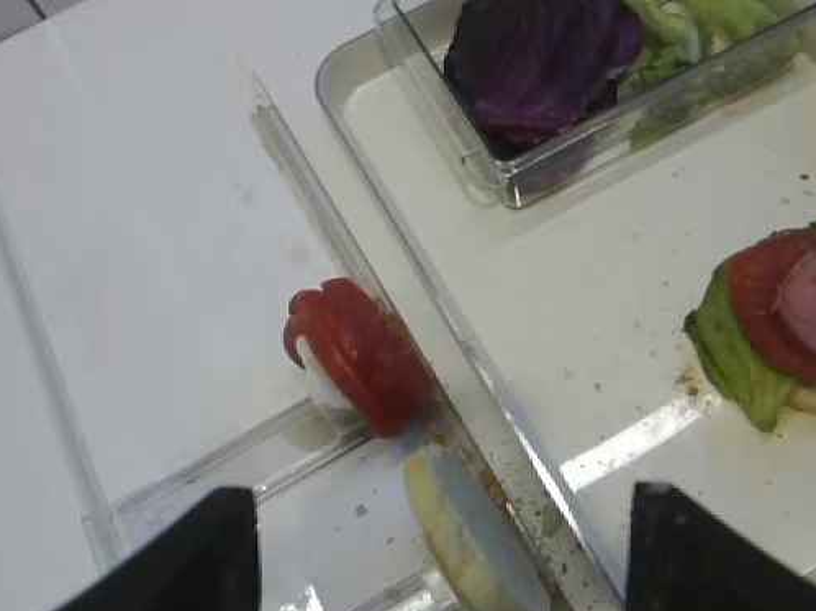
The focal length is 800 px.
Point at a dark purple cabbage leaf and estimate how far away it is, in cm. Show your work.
Pixel: (531, 66)
Edges: (446, 78), (616, 78)
Span in pixels = 616 - 446 = 170 px
True span ≈ 9.0 cm
Distance from the camera = focal length · true span / span in pixels = 800 · 9.0 / 170 = 42.4 cm
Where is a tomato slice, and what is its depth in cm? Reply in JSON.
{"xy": [757, 271], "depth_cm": 36.4}
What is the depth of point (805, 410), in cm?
36.0
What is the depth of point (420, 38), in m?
0.467
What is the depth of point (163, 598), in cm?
8.5
